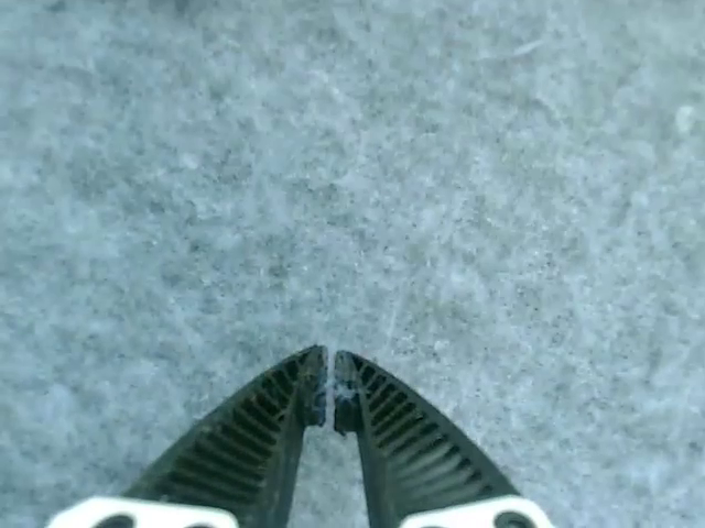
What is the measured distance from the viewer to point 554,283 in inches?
5.65

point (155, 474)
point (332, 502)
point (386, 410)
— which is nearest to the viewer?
point (155, 474)

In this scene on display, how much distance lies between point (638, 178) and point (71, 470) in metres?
0.176

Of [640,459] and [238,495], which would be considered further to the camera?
[640,459]

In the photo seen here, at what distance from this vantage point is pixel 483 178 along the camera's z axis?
0.145 metres

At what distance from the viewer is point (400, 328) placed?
0.449 feet

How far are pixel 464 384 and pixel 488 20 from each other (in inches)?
4.28

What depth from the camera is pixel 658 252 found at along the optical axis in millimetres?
148

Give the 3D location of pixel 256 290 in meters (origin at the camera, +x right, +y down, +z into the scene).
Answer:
(-0.029, 0.007, 0.134)

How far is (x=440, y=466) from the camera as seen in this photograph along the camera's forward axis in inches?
3.39

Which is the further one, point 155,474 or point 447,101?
point 447,101

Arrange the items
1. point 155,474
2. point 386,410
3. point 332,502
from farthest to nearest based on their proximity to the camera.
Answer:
point 332,502
point 386,410
point 155,474

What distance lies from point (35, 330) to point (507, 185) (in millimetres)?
133

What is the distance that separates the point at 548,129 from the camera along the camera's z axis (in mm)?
149

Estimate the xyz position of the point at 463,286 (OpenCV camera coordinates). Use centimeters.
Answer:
(2.8, 0.6, 14.0)

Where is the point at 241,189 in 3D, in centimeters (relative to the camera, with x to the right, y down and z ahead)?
(-3.4, -2.1, 13.7)

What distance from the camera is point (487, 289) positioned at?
0.141 meters

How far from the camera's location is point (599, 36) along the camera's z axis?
0.508 feet

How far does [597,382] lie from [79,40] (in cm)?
17.4

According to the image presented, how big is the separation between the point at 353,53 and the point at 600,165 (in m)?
0.081

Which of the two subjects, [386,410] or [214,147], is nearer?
[386,410]

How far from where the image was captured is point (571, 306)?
0.143 m
